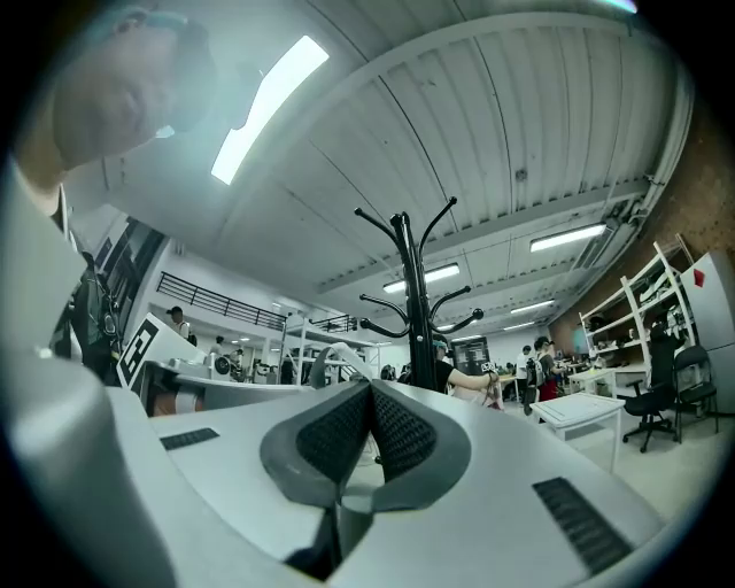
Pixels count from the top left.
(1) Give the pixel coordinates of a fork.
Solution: I don't see a fork.
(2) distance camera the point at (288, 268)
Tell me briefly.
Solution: About 2.93 m.
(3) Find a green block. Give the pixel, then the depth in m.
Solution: I can't tell, because I don't see any green block.
